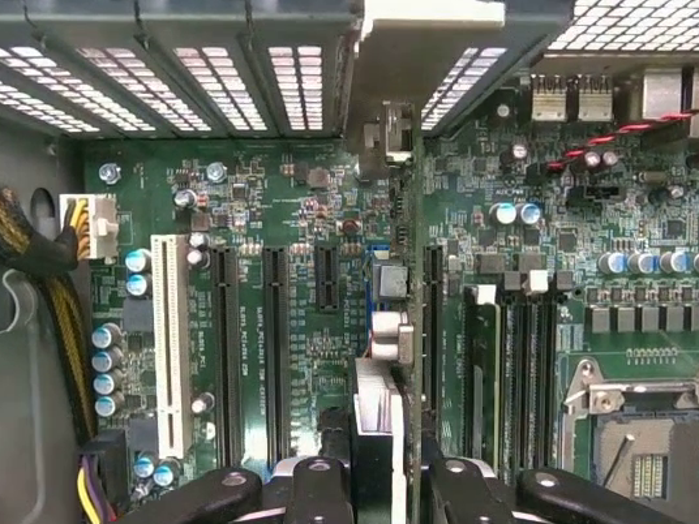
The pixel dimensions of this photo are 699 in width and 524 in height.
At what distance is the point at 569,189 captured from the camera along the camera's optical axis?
0.686 feet

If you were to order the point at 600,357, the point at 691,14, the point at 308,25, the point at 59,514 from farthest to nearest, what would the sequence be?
the point at 600,357, the point at 59,514, the point at 691,14, the point at 308,25

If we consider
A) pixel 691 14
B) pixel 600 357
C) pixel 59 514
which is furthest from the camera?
pixel 600 357

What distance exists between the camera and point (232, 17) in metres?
0.097

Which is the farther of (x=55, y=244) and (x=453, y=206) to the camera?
(x=453, y=206)

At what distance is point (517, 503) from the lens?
0.103 m

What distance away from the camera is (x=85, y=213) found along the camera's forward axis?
17.8 cm

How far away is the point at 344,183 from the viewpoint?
8.09 inches

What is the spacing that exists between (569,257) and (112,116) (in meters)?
0.179

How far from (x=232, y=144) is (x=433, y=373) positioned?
12.1 centimetres

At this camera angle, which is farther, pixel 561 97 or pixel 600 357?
pixel 600 357

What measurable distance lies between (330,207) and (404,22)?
0.376 feet

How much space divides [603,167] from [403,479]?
150 mm

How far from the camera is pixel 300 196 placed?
0.205m

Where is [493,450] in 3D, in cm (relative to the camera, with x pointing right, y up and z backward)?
(5.8, -7.6, -20.4)

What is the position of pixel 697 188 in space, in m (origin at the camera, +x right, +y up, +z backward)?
(0.144, 0.031, -0.212)

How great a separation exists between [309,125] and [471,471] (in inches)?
5.01

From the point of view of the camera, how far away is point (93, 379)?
0.199m

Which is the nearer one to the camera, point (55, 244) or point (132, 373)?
point (55, 244)

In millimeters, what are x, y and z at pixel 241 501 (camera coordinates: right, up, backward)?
(-21, -46, -97)

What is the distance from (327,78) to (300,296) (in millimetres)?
95

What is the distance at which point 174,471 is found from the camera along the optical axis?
0.661ft

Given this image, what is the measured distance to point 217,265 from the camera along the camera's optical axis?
0.640 ft
